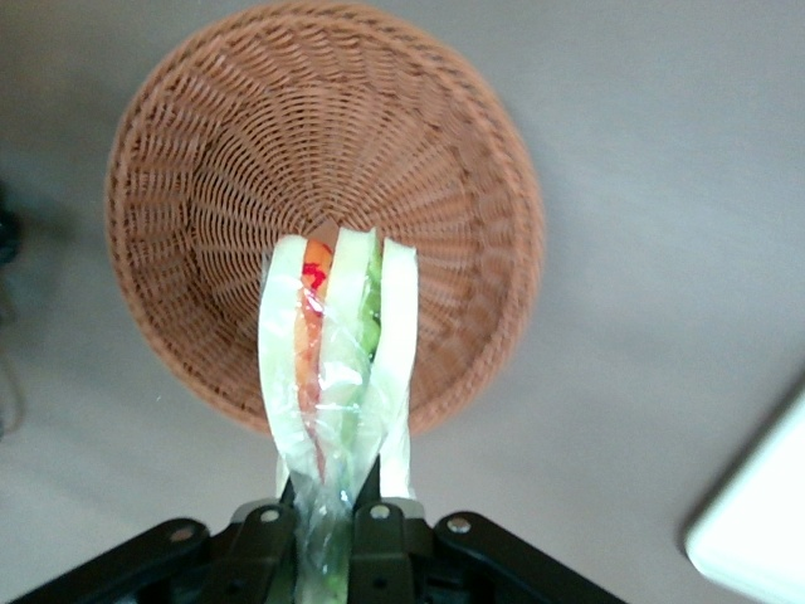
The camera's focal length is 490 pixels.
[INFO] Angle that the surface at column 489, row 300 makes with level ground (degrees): 66
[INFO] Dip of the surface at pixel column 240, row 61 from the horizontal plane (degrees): 63
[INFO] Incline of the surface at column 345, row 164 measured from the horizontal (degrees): 2
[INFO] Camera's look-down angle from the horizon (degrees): 72
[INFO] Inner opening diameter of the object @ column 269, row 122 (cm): 27.0
